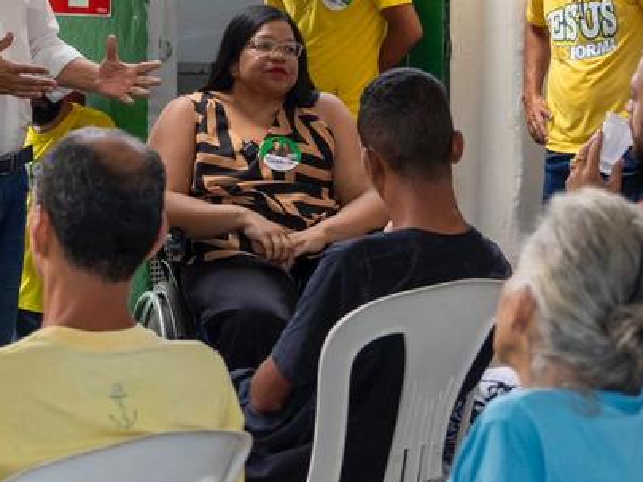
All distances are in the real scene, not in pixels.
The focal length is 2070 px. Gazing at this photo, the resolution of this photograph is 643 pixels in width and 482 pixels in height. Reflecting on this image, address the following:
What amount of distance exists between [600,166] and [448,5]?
237 cm

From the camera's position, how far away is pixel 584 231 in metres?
2.80

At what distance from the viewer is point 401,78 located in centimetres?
432

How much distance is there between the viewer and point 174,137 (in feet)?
17.8

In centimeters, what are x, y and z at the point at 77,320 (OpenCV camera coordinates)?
(-34, 11, 290)

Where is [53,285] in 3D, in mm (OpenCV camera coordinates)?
(-386, 64, 2959)

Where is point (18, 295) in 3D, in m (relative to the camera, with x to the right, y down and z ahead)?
(-0.79, 0.14, 5.33)

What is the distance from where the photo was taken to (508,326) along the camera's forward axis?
2836 mm

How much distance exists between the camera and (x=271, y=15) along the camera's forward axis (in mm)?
5509

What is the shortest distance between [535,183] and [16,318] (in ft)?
10.4

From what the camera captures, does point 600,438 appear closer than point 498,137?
Yes

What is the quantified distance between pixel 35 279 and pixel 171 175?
2.32ft

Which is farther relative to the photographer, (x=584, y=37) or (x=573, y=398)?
(x=584, y=37)

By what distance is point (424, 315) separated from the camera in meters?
3.83

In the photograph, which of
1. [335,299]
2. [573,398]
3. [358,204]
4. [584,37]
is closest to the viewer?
[573,398]

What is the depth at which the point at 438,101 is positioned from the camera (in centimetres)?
426

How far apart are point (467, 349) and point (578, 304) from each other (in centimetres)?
120

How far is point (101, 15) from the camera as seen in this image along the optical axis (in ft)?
24.1

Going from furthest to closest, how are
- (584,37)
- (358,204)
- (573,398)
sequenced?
(584,37)
(358,204)
(573,398)

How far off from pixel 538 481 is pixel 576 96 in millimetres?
4454

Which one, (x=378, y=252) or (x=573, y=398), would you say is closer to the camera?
(x=573, y=398)

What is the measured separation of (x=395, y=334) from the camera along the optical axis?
3.87 meters

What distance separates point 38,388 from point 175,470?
0.70ft
